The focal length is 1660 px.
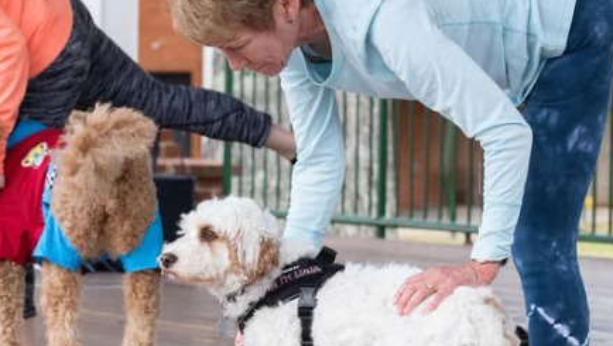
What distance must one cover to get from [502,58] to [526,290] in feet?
1.59

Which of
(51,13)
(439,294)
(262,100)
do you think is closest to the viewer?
(439,294)

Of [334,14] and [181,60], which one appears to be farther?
[181,60]

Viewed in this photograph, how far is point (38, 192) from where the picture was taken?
480cm

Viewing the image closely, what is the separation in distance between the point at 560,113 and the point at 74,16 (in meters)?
2.16

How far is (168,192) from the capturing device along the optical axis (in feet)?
27.9

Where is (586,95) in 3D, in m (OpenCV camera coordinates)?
(0.58, -0.16, 3.41)

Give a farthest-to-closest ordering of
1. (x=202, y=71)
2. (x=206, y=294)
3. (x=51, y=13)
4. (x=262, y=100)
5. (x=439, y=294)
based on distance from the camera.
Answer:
(x=202, y=71) > (x=262, y=100) > (x=206, y=294) > (x=51, y=13) > (x=439, y=294)

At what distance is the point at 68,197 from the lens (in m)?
4.50

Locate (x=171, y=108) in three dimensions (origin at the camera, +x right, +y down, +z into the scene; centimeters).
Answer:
(-43, -21, 535)

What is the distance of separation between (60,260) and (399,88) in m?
1.62

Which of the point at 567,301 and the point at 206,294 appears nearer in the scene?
the point at 567,301

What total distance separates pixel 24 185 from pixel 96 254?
14.4 inches

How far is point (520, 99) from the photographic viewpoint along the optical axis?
3.45m

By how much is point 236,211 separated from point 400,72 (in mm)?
530

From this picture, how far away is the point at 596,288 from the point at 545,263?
505cm

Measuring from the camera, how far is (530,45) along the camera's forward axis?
11.1ft

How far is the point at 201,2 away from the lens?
123 inches

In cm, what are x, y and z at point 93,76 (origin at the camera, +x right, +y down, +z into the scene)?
(-67, -30, 523)

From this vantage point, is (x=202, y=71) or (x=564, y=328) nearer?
(x=564, y=328)

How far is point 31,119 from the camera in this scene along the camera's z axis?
4945 mm

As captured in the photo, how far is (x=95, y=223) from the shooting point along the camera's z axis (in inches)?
178

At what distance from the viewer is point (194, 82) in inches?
919
